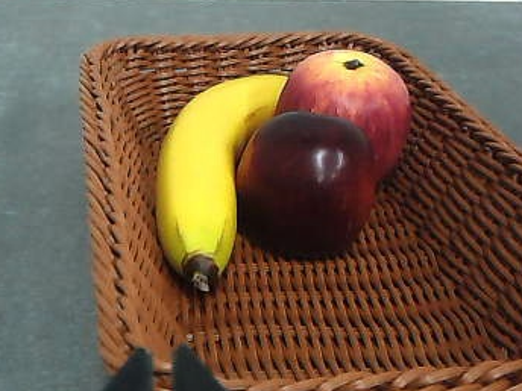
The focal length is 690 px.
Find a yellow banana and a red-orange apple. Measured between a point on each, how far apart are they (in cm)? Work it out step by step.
Yellow banana: at (198, 170), depth ~ 31.8 cm
Red-orange apple: at (352, 96), depth ~ 33.7 cm
Gap across the image ~ 8.5 cm
Depth gap = 33.7 - 31.8 = 1.9 cm
Straight-line distance = sqrt(gap across the image**2 + depth gap**2) = sqrt(8.5**2 + 1.9**2) = 8.7 cm
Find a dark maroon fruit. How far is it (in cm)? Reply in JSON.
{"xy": [307, 182], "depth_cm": 30.1}
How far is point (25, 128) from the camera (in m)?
0.462
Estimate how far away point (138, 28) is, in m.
0.637
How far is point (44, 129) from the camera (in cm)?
46.0
